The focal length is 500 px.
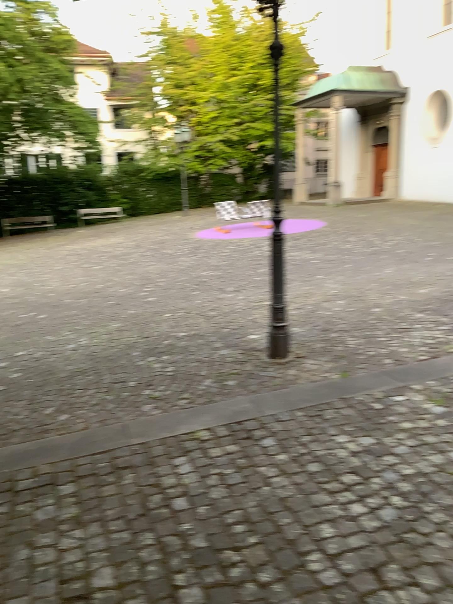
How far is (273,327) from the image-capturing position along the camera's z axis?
14.9 ft

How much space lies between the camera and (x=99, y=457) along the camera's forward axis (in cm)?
288

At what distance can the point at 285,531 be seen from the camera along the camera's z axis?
2168mm

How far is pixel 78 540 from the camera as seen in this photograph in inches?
87.0

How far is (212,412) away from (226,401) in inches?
9.6

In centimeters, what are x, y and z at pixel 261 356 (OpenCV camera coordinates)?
(32, 52, 462)

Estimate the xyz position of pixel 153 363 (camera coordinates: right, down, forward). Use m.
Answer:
(-0.69, 0.59, 4.70)

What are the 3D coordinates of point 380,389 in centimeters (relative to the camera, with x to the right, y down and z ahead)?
(107, 63, 354)

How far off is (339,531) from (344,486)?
1.08 ft

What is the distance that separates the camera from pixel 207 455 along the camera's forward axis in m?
2.82

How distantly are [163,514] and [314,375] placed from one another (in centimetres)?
199

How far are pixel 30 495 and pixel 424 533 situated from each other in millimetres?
1884

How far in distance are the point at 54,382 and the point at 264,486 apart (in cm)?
259

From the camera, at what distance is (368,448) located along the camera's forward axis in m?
2.77

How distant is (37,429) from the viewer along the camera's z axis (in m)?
3.62

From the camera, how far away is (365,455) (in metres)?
2.70

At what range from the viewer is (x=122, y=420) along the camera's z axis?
3604 millimetres

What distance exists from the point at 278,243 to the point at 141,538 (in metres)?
2.78
